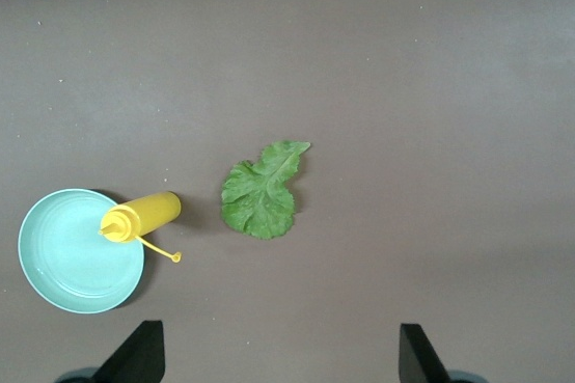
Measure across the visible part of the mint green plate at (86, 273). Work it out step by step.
Actual span ≈ 19.9 cm
Edge pixels: (44, 197), (112, 307)
Apparent span = √((112 - 44)² + (307 - 197)²) = 129 px
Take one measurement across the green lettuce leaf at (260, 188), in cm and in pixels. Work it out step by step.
Actual span ≈ 14.0 cm
Edge pixels: (250, 235), (271, 145)
Apparent span = √((271 - 250)² + (235 - 145)²) = 92 px
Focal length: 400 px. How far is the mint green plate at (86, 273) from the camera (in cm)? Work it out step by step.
Depth = focal length · actual span / apparent span = 400 · 19.9 / 129 = 61.7 cm
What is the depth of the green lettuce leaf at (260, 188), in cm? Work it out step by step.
Depth = focal length · actual span / apparent span = 400 · 14.0 / 92 = 60.9 cm
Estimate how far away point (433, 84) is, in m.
0.577
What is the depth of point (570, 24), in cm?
55.7
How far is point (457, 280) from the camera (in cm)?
61.0
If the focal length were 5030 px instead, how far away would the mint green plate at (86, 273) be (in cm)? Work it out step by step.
Depth = focal length · actual span / apparent span = 5030 · 19.9 / 129 = 775.9 cm
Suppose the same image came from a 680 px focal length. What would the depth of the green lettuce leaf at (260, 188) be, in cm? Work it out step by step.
Depth = focal length · actual span / apparent span = 680 · 14.0 / 92 = 103.5 cm
